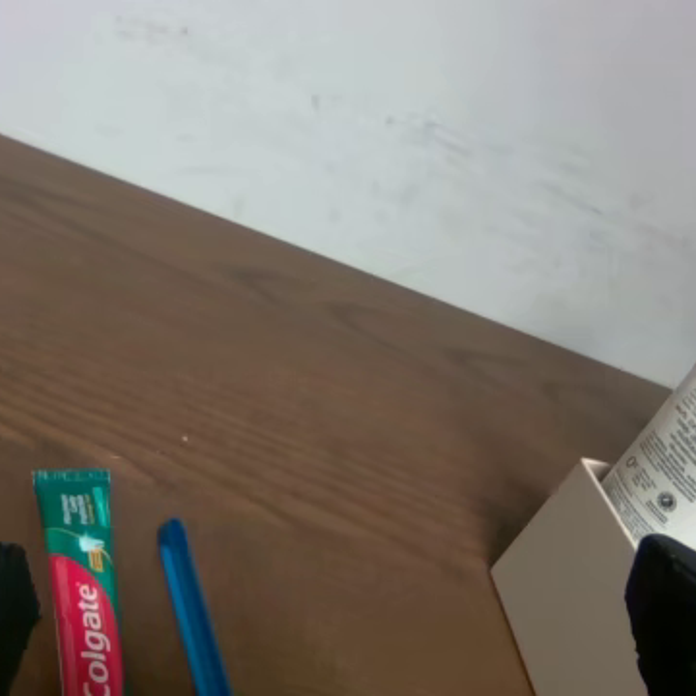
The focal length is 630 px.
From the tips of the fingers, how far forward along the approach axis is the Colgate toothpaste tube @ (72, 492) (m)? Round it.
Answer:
Approx. 0.15 metres
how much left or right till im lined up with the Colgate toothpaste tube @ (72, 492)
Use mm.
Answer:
Left: 110 millimetres
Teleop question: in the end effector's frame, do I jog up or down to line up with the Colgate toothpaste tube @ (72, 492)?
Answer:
Down
